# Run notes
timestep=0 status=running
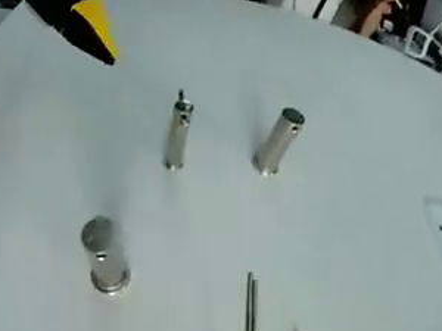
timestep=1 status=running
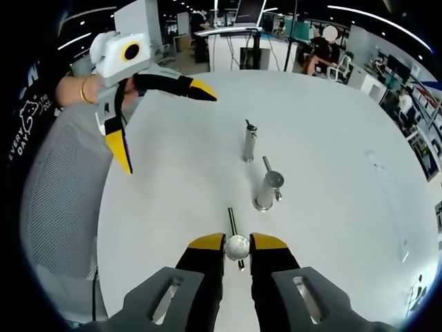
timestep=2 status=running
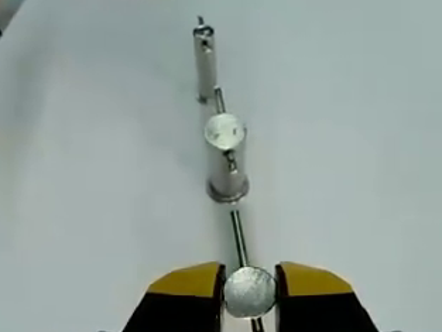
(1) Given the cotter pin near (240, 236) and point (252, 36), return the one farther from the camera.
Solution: point (252, 36)
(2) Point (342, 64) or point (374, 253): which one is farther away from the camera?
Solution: point (342, 64)
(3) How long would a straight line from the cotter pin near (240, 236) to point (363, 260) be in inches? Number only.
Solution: 3.1
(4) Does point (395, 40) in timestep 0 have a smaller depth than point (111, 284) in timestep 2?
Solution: No
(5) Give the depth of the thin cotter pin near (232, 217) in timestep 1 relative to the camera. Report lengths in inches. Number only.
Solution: 6.8
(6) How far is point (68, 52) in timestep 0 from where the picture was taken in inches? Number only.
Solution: 12.8
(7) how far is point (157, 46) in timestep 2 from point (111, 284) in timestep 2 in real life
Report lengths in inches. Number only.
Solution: 8.1
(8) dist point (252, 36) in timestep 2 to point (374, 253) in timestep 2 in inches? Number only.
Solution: 8.4
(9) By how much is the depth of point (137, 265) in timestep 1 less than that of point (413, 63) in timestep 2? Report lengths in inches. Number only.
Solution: 4.4
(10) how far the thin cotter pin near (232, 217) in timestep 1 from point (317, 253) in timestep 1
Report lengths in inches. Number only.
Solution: 5.0
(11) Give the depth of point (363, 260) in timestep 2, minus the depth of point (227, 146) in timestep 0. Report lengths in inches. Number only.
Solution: -4.8
